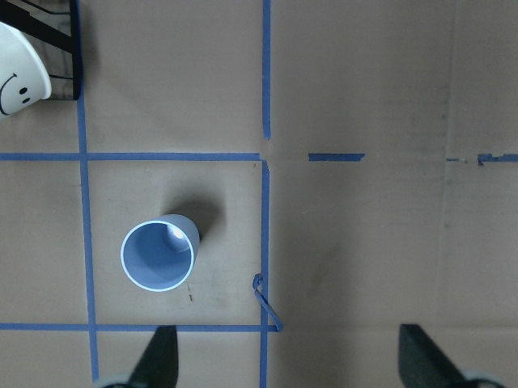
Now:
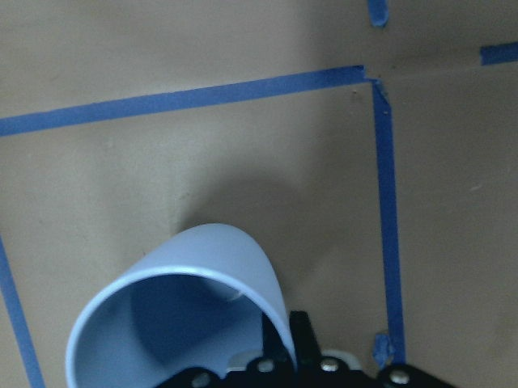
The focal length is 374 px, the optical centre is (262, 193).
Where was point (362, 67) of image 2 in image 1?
[258, 154]
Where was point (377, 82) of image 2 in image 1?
[264, 161]
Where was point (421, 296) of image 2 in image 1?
[277, 259]
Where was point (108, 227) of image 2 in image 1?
[138, 206]
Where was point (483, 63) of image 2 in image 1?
[309, 160]
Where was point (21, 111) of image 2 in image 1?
[111, 150]
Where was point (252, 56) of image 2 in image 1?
[213, 143]
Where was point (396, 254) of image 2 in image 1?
[267, 237]
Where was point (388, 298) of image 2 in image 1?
[261, 258]
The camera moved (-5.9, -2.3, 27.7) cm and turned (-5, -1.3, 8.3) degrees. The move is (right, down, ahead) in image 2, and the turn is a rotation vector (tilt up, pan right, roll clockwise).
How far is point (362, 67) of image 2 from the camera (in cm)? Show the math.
Match in image 1: (258, 154)
Lens distortion: small
Corrected for the turn = (258, 154) rotated by (5, 1.3, -8.3) degrees = (258, 121)
Disparity in x = 258 - 362 = -104 px
Pixels from centre = 258 - 262 = -4 px
Depth = (focal length × move right - pixels from centre × move ahead) / disparity = (374 × (-5.9) - (-4) × 27.7) / (-104) = (-2206.6 - (-110.8)) / (-104) = -2095.8 / (-104) = 20.2 cm
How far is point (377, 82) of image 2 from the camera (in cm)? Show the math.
Match in image 1: (264, 161)
Lens distortion: small
Corrected for the turn = (264, 161) rotated by (5, 1.3, -8.3) degrees = (265, 127)
Disparity in x = 265 - 377 = -112 px
Pixels from centre = 265 - 262 = 3 px
Depth = (focal length × move right - pixels from centre × move ahead) / disparity = (374 × (-5.9) - 3 × 27.7) / (-112) = (-2206.6 - 83.1) / (-112) = -2289.7 / (-112) = 20.4 cm
